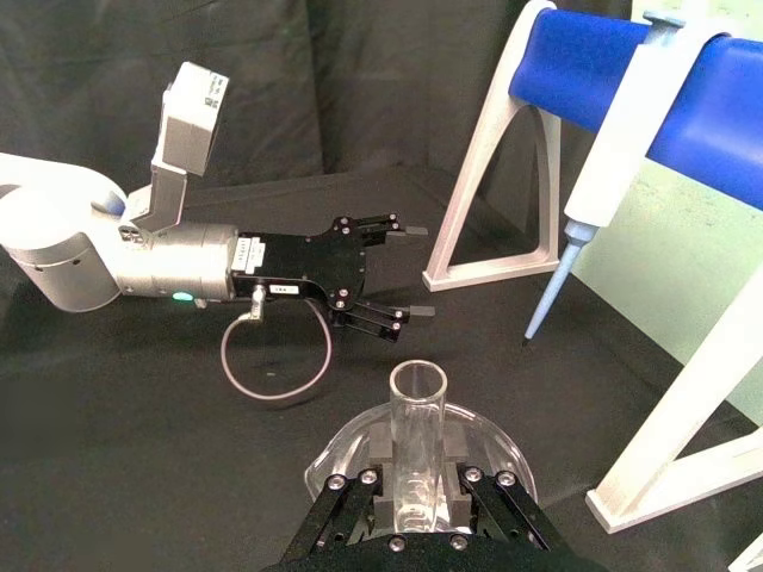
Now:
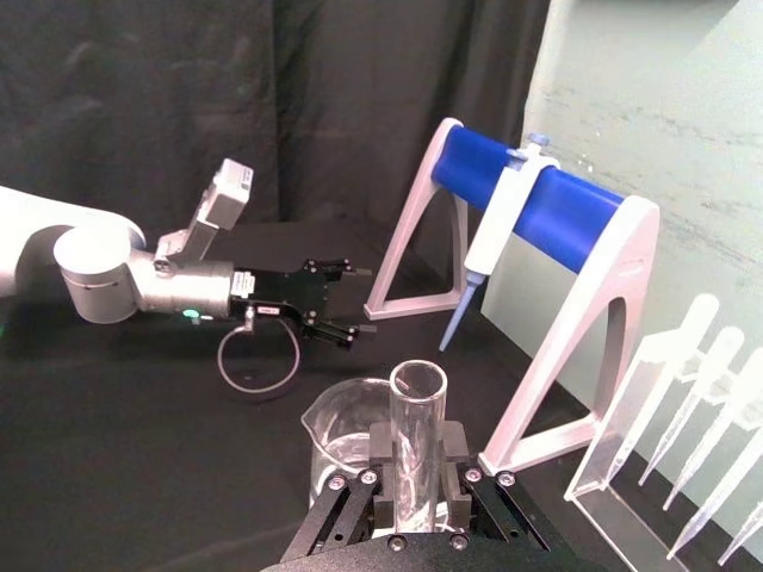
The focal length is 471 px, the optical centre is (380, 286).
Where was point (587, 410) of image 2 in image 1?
[752, 424]
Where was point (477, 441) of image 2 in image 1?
[580, 469]
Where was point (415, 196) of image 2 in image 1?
[487, 121]
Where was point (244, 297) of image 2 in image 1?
[250, 272]
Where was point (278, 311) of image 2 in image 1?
[297, 290]
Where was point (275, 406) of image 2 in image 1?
[303, 414]
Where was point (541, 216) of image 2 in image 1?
[702, 124]
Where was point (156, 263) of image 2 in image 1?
[122, 231]
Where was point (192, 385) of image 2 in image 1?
[201, 384]
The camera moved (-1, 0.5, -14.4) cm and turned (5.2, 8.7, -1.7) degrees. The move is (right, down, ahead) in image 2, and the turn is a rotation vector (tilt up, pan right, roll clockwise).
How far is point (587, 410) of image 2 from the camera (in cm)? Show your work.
Same point in image 1: (752, 424)
Lens distortion: small
With the camera's turn undone = (752, 424) rotated by (-5.2, -8.7, 1.7) degrees = (652, 465)
Shift in x = 652 - 587 = 65 px
Pixels from centre = 652 - 380 = 272 px
Depth = (focal length · move right - pixels from centre · move ahead) / shift = (471 · (-1) - 272 · (-14.4)) / 65 = (-471 - (-3916.8)) / 65 = 3445.8 / 65 = 53.0 cm
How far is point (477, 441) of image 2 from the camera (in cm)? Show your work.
Same point in image 1: (580, 469)
Lens distortion: small
With the camera's turn undone = (580, 469) rotated by (-5.2, -8.7, 1.7) degrees = (500, 514)
Shift in y = 514 - 441 = 73 px
Pixels from centre = 514 - 286 = 228 px
Depth = (focal length · move down - pixels from centre · move ahead) / shift = (471 · 0.5 - 228 · (-14.4)) / 73 = (235.5 - (-3283.2)) / 73 = 3518.7 / 73 = 48.2 cm
